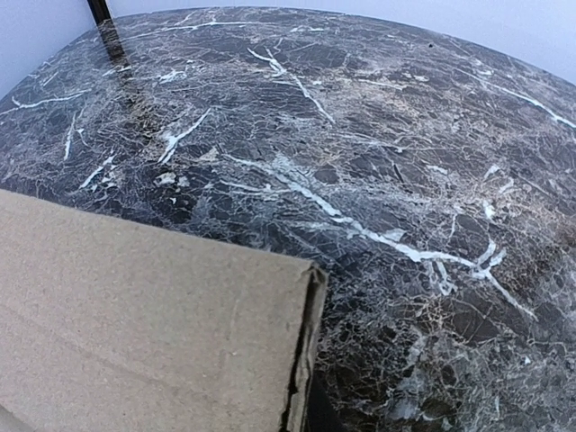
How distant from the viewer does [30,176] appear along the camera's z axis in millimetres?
229

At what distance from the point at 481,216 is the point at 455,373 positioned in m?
0.10

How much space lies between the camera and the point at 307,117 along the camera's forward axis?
0.771ft

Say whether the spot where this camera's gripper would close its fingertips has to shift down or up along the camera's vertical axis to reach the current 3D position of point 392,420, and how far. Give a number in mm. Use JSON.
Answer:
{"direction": "down", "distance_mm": 41}

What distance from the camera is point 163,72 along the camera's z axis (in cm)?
30.7

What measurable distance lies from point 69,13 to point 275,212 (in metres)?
0.72

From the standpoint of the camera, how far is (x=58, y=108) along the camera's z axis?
0.30m

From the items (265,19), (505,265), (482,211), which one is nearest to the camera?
(505,265)

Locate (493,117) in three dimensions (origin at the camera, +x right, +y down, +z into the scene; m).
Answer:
(0.201, -0.093, 0.231)

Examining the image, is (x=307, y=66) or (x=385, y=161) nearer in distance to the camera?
(x=385, y=161)

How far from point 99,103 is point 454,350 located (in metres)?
0.38

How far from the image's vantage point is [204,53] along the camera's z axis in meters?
0.32

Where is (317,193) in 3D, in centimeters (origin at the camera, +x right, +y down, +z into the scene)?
(2.3, -1.4, 19.0)

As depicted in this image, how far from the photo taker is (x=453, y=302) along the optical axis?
0.469ft

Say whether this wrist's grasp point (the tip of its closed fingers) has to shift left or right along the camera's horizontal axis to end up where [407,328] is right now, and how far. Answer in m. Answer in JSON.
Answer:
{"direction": "right", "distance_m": 0.064}

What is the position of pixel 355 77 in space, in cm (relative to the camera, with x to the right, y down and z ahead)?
(7.3, -13.3, 26.9)

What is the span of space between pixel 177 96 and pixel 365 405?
28.7cm

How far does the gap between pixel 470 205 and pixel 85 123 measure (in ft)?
1.15

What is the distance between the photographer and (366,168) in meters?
0.20

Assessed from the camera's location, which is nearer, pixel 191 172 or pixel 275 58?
pixel 191 172

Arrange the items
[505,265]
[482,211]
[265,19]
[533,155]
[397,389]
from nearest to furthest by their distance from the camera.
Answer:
1. [397,389]
2. [505,265]
3. [482,211]
4. [533,155]
5. [265,19]

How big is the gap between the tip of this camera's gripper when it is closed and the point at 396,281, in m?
0.09

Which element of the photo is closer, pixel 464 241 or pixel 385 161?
pixel 464 241

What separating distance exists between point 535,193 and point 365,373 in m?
0.19

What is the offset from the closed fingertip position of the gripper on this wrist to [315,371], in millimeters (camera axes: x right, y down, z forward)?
(16, 20, 37)

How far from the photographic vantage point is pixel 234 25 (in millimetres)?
373

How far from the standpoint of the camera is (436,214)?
6.92 inches
